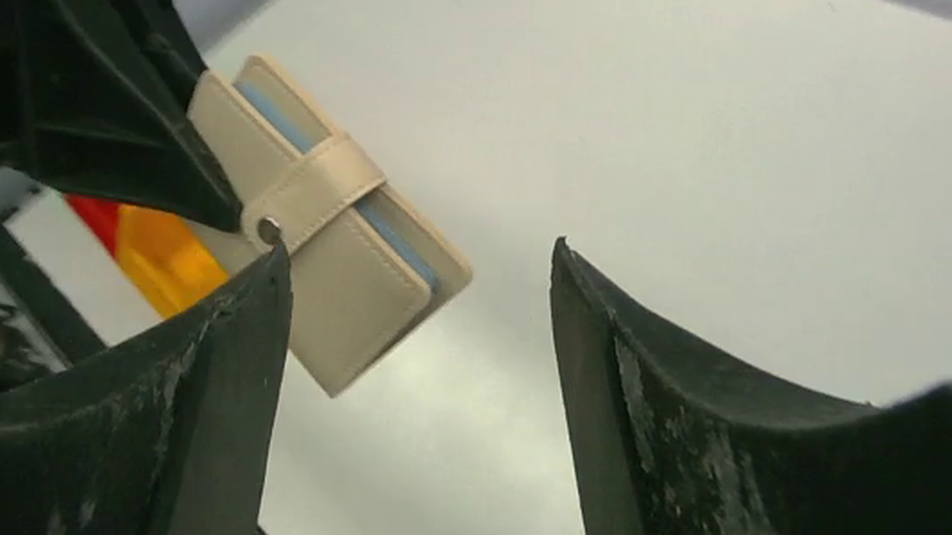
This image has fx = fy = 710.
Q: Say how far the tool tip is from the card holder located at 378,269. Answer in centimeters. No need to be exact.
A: 7 cm.
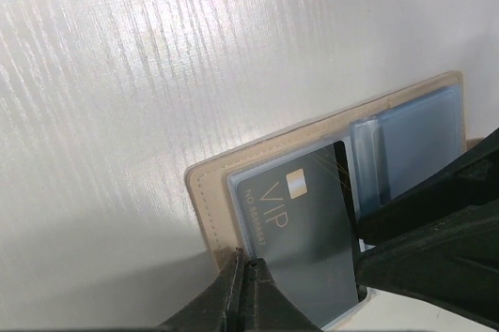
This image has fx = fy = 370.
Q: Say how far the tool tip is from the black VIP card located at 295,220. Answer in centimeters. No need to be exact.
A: 3 cm.
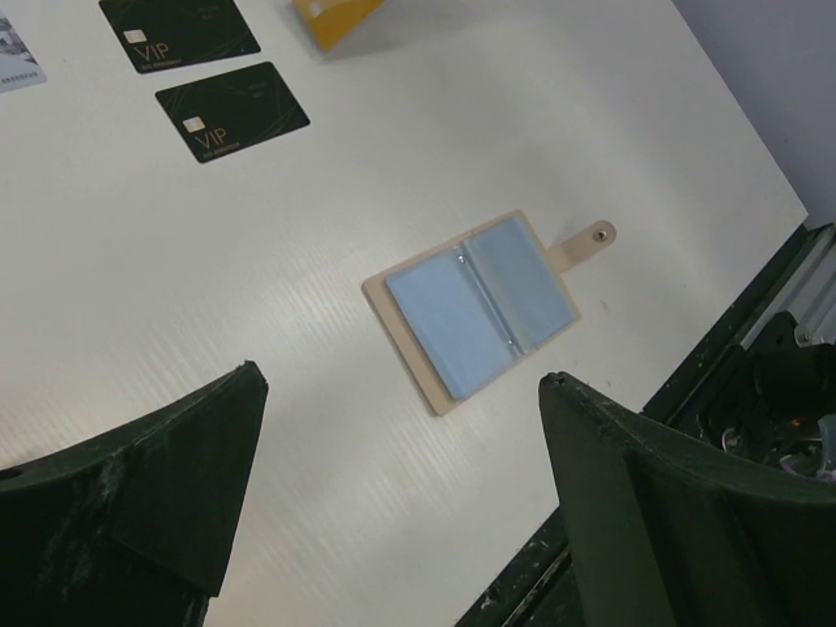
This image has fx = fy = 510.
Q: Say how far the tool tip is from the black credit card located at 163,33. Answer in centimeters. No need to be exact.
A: 32 cm.
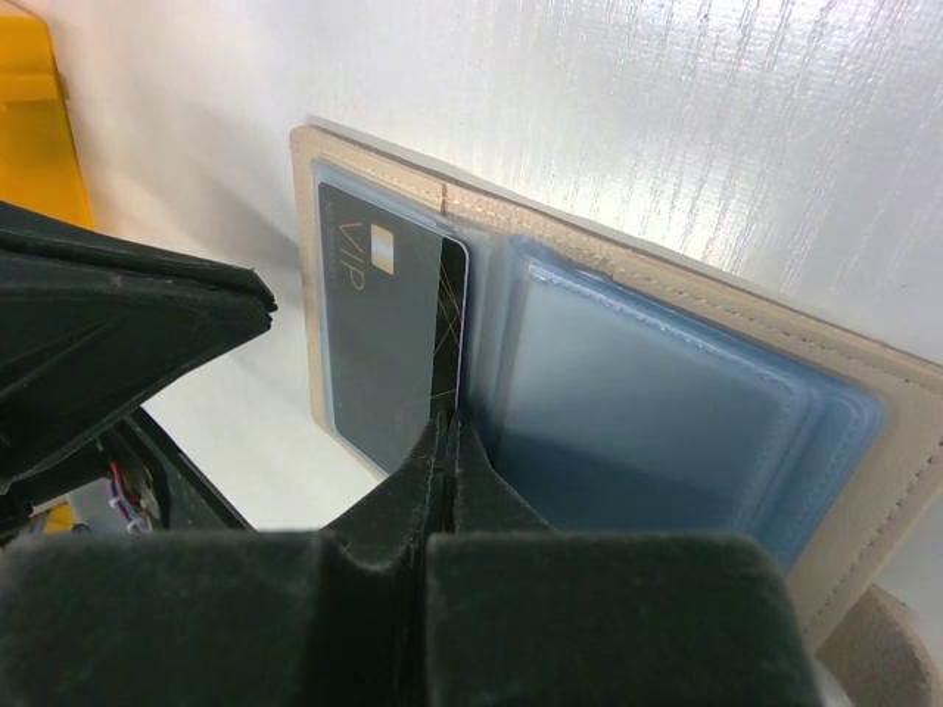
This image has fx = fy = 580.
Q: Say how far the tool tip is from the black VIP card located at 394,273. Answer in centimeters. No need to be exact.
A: 4 cm.
